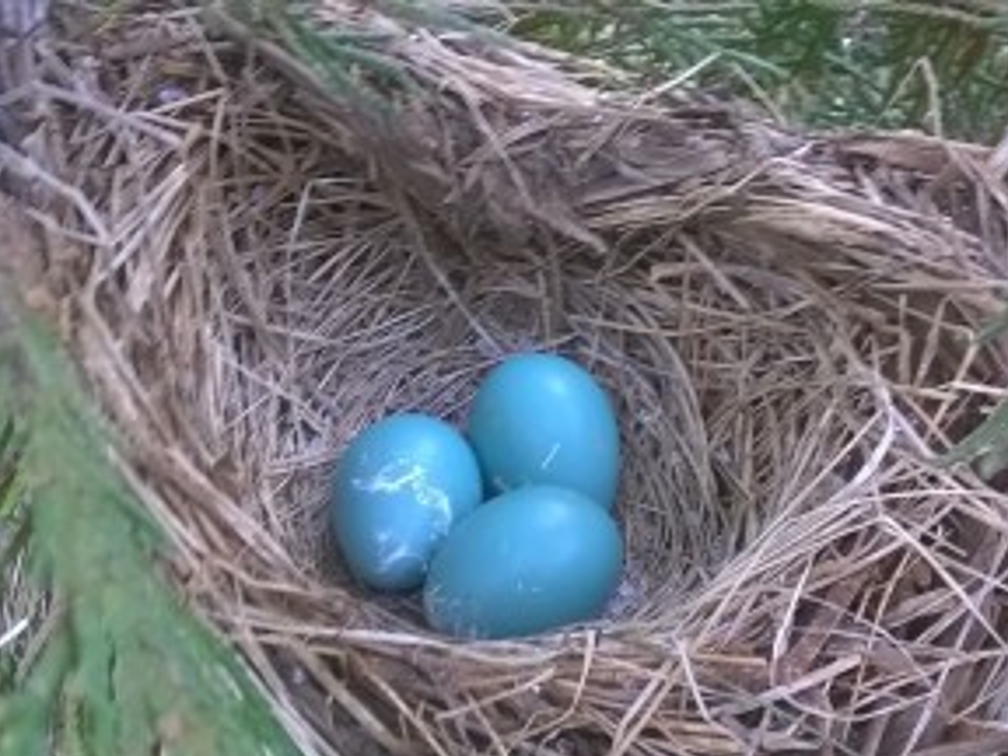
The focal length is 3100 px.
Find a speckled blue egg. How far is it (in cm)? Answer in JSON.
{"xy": [526, 565], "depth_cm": 42.4}
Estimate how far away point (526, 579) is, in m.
0.424
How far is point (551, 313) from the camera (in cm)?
45.9
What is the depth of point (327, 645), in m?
0.358
